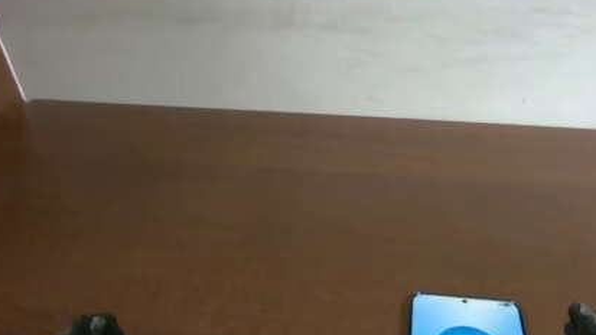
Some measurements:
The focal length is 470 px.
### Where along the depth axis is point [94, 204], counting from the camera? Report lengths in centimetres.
I'd estimate 46.6 cm.

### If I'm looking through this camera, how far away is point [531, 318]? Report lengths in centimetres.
Depth: 30.6 cm.

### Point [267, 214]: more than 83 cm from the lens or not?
No

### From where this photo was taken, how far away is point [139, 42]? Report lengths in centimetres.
The depth is 63.7 cm.

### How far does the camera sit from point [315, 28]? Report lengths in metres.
That's 0.577 m.

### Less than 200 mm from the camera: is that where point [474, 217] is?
No

